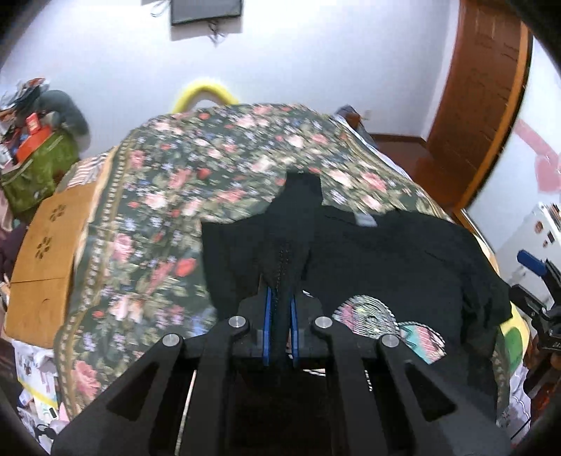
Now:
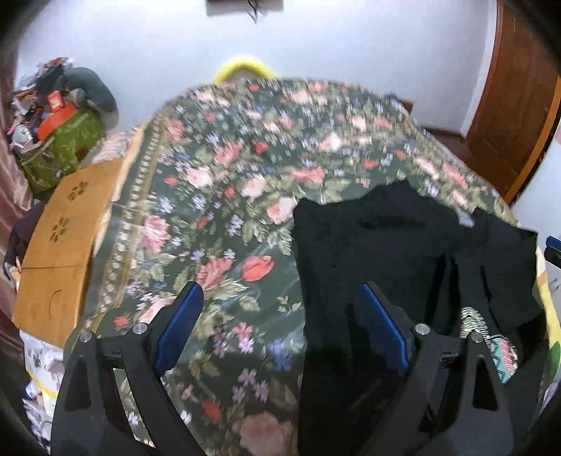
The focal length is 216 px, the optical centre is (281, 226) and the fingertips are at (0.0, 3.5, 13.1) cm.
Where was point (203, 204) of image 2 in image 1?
[159, 223]
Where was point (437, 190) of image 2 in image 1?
[345, 198]
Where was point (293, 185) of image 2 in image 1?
[216, 206]
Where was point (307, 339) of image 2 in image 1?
[214, 313]
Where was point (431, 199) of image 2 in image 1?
[333, 206]
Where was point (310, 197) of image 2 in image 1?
[225, 214]
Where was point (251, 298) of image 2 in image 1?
[182, 288]
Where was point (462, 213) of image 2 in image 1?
[364, 216]
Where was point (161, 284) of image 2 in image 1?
[127, 287]
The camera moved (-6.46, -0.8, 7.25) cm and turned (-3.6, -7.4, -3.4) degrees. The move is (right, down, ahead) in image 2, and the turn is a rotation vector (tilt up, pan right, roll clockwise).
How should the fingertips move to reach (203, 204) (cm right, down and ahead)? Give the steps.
In image 1: (159, 223)
Lens distortion: too large to triangulate
Estimated depth: about 34.2 cm
Right of the camera: about -13.0 cm
Down from the camera: about -3.7 cm
From the fingertips = (right, down, depth) - fingertips = (-13.0, -3.7, 34.2) - (0.0, 3.5, 13.1) = (-13.0, -7.2, 21.1) cm
Would closing now pinch that exact spot? no
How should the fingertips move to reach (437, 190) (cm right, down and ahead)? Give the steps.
In image 1: (345, 198)
Lens distortion: too large to triangulate
Estimated depth: about 22.8 cm
Right of the camera: about 20.6 cm
Down from the camera: about -4.7 cm
From the fingertips = (right, down, depth) - fingertips = (20.6, -4.7, 22.8) - (0.0, 3.5, 13.1) = (20.6, -8.2, 9.7) cm
Would closing now pinch that exact spot? no
